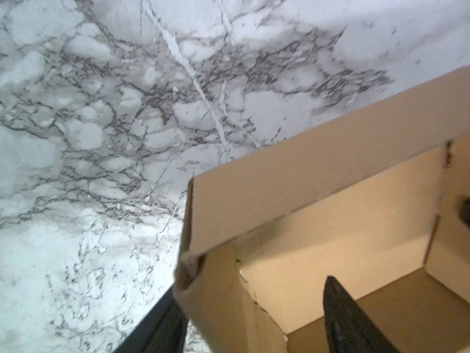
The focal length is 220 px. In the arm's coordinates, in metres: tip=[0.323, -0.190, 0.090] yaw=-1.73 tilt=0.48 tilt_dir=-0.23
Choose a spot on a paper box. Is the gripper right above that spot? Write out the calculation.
Paper box: at (267, 243)
Going straight down, the gripper lands at: (250, 259)
Gap right in the picture: about 0.010 m
Gap up in the picture: about 0.009 m
Picture right, in the arm's axes = (cos(yaw), sin(yaw)) = (cos(-1.73), sin(-1.73)) = (-0.159, -0.987)
Picture up, in the arm's axes = (-sin(yaw), cos(yaw)) = (0.987, -0.159)
Move = gap right * picture right + gap up * picture up = 0.010 * (-0.159, -0.987) + 0.009 * (0.987, -0.159) = (0.007, -0.011) m
New position = tip + move = (0.323, -0.190) + (0.007, -0.011) = (0.330, -0.201) m
Distance to move = sqrt(0.007^2 + (-0.011)^2) = 0.013 m
Lined up (within 0.02 m)? 0.013 < 0.02, so yes
